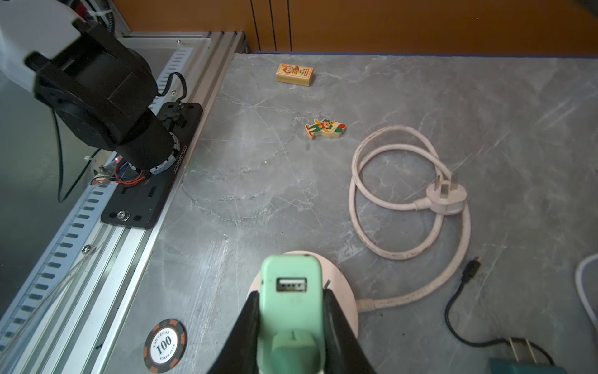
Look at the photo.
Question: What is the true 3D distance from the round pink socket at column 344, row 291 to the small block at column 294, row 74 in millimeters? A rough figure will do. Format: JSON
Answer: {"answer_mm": 313}

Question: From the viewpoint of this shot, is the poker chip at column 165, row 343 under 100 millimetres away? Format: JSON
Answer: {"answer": false}

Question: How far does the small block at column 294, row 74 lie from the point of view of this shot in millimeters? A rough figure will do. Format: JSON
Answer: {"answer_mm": 355}

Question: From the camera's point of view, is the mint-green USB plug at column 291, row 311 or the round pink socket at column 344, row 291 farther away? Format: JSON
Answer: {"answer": "round pink socket"}

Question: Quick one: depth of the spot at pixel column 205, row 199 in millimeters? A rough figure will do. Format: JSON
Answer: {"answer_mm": 275}

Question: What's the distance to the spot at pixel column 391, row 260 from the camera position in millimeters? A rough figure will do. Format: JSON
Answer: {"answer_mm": 225}

